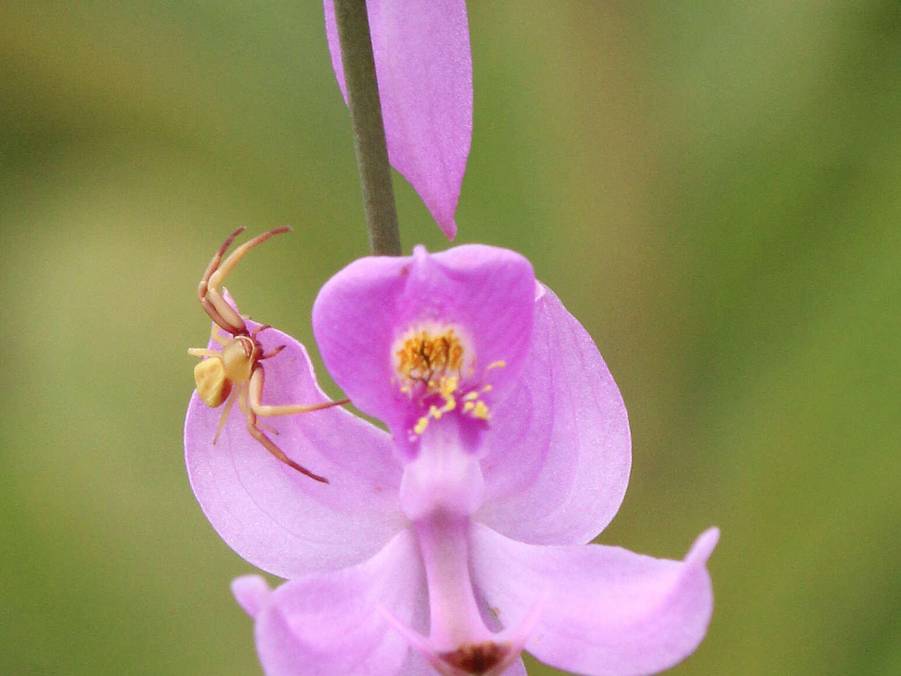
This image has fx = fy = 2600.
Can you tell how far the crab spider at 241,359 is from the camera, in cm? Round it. Relative to the camera, the crab spider at 241,359 sits at a depth of 12 centimetres.
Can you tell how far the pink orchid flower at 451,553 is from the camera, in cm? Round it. Relative to the camera, the pink orchid flower at 451,553 sits at a depth of 13 centimetres.
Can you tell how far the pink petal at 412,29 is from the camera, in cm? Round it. Relative to the camera, the pink petal at 412,29 sits at a depth of 13 centimetres.
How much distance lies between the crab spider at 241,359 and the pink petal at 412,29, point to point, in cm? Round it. The segment joining the crab spider at 241,359 and the pink petal at 412,29 has a length of 2 centimetres.
